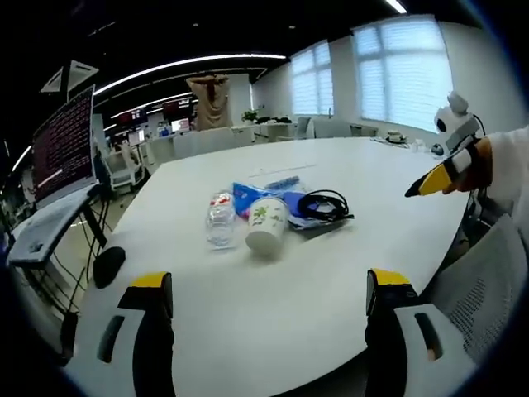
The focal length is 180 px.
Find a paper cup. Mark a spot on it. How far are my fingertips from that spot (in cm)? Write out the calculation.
Where the fingertips would meet: at (265, 264), depth ≈ 12.4 cm
Paper cup: at (269, 211), depth ≈ 28.0 cm
Forward = object depth − fingertip depth = 28.0 − 12.4 = 15.6 cm
Right of the fingertips ≈ 0.2 cm
Down from the fingertips ≈ -2.8 cm
Straight-line distance = √(forward² + right² + down²) = √(15.6² + 0.2² + (-2.8)²) = 15.9 cm
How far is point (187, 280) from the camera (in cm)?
22.5
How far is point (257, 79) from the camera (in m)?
5.529
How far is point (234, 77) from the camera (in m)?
5.051
